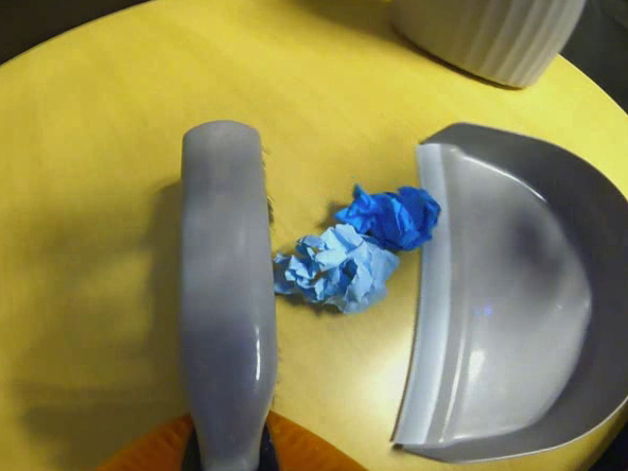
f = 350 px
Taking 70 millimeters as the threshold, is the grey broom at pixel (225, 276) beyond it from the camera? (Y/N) Y
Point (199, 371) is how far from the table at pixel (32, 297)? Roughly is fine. I'd say 132 millimeters.
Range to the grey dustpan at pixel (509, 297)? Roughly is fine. The grey dustpan at pixel (509, 297) sits about 186 millimeters away.
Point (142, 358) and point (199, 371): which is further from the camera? I'd go with point (142, 358).
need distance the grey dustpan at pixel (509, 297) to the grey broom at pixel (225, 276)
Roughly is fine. It comes to 174 millimeters.
